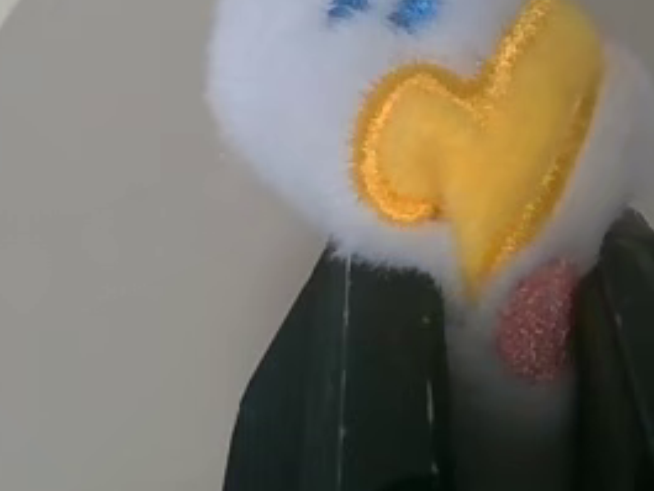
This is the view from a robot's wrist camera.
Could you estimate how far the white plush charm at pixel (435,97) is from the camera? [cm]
7.2 centimetres
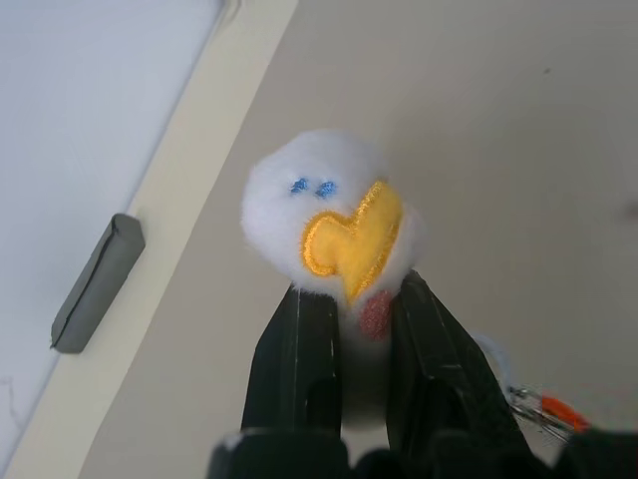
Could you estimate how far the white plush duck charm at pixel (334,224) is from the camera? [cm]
7.1 centimetres
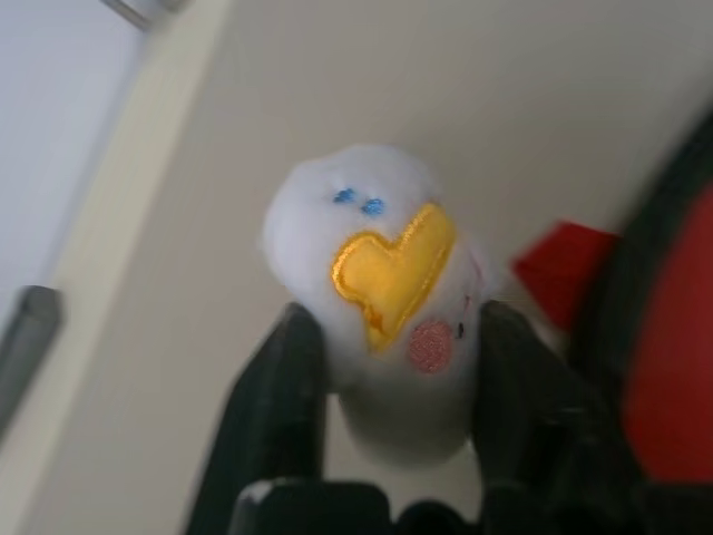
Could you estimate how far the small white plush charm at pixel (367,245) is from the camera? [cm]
8.1 centimetres
